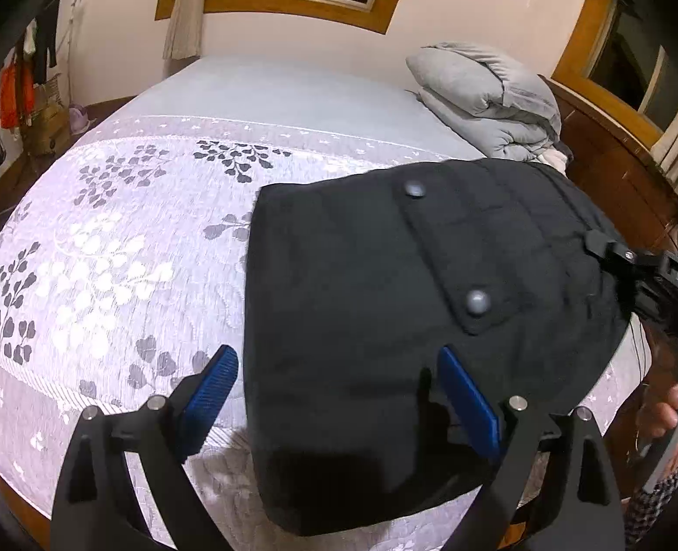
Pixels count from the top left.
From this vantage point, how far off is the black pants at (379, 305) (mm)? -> Approximately 136 mm.
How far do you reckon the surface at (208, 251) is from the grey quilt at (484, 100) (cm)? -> Approximately 104.7 cm.
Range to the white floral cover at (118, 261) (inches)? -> Approximately 8.7 in.
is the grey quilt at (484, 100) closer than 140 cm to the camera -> Yes.
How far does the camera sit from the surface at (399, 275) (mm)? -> Approximately 145 mm.
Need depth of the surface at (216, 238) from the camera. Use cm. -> Approximately 28.2 cm.
